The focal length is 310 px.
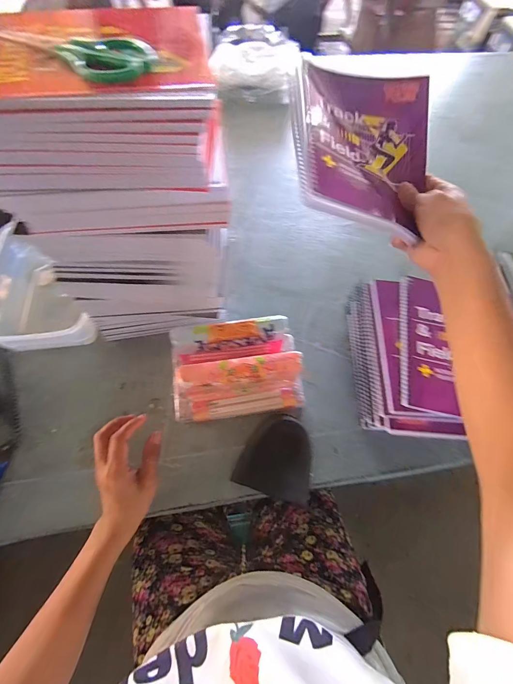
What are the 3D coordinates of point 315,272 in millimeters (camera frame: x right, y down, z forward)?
(114, -134, 602)

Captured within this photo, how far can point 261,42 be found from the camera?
0.946 metres

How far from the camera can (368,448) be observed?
1.458ft

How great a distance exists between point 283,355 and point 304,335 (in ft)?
0.521

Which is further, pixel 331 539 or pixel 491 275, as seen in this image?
pixel 331 539

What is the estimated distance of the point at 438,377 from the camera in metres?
0.381

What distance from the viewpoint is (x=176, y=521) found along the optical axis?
560 millimetres

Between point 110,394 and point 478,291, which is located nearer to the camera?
point 478,291

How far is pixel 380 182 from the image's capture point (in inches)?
13.30

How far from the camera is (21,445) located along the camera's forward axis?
44.4 centimetres

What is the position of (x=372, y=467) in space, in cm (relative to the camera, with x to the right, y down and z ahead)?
(16.0, 17.3, 43.2)

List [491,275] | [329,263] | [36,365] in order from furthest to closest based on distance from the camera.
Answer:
[329,263] > [36,365] > [491,275]

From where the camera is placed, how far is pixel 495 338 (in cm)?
26.4

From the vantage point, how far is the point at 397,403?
1.235 ft

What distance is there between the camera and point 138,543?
1.816ft

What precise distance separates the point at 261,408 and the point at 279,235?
0.375m

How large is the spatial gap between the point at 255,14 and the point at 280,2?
0.386 feet

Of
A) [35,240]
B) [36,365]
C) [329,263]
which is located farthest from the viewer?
[329,263]

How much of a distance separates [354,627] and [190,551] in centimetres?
26.9

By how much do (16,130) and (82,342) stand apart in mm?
317

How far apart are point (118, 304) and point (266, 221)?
356mm

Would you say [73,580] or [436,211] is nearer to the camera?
[436,211]

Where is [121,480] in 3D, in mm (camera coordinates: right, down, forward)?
(-152, 156, 352)
